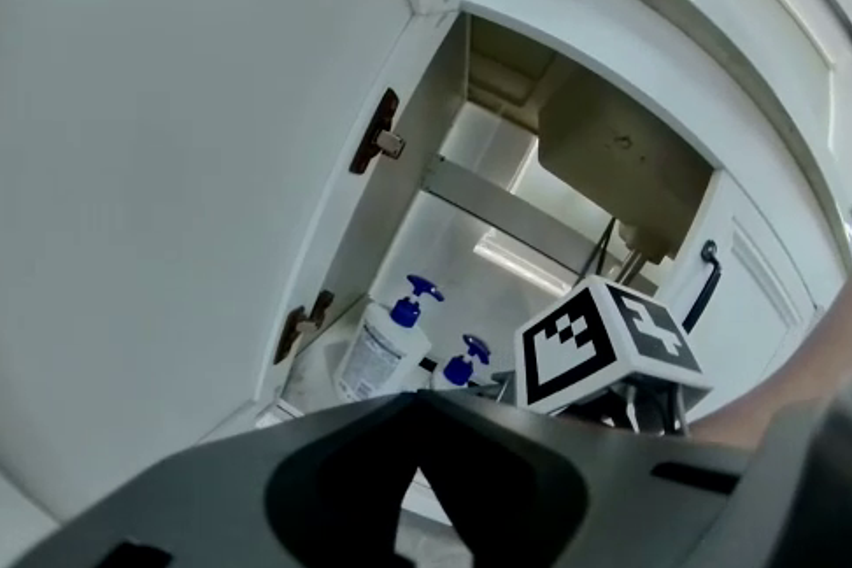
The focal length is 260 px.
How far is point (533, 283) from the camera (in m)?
0.628
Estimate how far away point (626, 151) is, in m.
0.237
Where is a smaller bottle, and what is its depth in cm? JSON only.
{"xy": [388, 347], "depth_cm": 27.9}
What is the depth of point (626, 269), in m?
0.439
